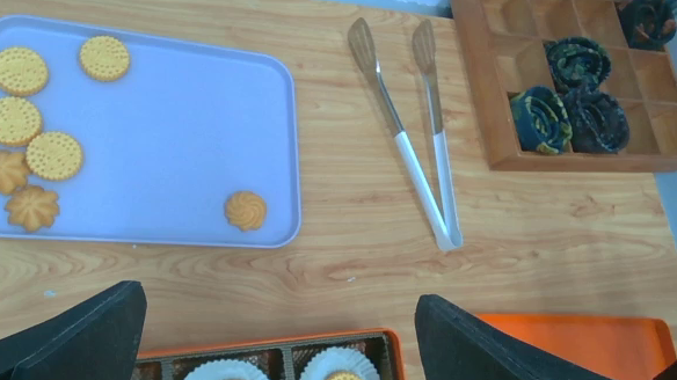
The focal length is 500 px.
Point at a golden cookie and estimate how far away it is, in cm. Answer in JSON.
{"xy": [55, 154], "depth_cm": 45.3}
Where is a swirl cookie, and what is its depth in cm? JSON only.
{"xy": [245, 210], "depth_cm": 50.0}
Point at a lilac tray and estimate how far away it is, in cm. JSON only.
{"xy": [183, 129], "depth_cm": 51.0}
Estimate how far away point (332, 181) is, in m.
0.553
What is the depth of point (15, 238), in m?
0.434
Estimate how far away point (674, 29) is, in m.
0.732
